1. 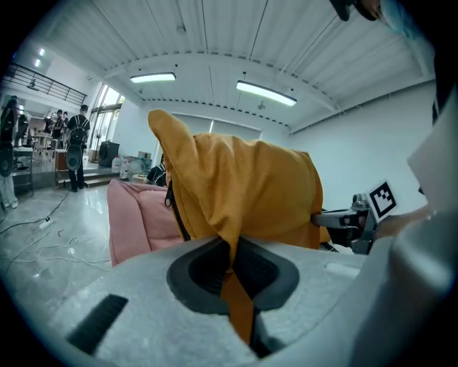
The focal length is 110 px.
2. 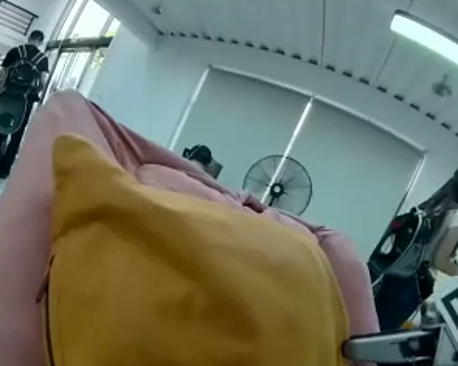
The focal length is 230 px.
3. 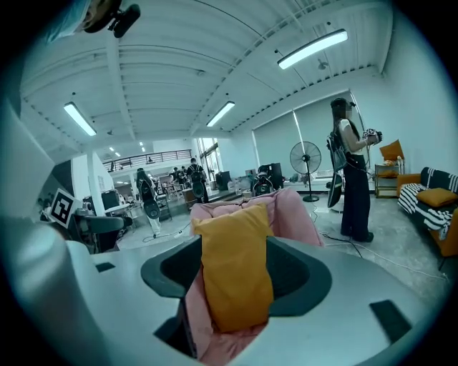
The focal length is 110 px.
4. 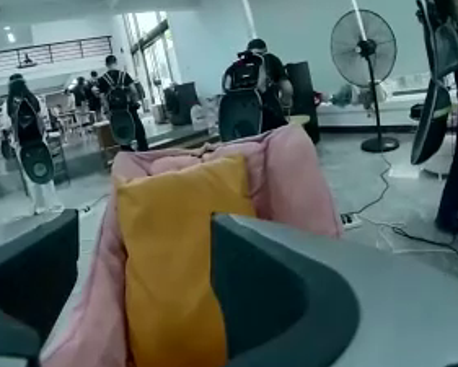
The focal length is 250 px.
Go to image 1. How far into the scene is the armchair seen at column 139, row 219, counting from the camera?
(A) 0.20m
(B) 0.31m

(B)

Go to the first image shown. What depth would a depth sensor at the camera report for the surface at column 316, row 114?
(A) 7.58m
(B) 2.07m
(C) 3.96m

(B)

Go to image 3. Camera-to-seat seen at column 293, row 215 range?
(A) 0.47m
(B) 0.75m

(A)

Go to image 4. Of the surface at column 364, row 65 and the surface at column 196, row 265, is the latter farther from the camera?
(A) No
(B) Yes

(A)

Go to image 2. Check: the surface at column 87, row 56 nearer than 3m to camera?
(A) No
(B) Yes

(A)

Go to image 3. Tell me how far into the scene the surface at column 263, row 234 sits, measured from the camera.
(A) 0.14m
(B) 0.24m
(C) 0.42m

(C)

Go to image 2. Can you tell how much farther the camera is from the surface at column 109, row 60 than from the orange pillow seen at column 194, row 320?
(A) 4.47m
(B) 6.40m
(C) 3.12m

(A)

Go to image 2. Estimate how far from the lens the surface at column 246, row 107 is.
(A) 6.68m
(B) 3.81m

(B)

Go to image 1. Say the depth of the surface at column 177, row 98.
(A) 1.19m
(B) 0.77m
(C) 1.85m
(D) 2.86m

(D)

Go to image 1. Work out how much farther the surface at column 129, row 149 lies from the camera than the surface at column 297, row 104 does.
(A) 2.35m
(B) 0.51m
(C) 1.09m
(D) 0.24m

(C)

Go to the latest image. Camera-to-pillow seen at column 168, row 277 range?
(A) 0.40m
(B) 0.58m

(B)

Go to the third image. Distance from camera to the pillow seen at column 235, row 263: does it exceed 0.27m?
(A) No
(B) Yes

(B)

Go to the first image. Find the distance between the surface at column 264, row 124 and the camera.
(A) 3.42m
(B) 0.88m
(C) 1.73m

(A)

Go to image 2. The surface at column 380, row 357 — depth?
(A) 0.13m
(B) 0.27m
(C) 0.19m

(C)

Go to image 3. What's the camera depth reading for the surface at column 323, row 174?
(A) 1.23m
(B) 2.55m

(B)

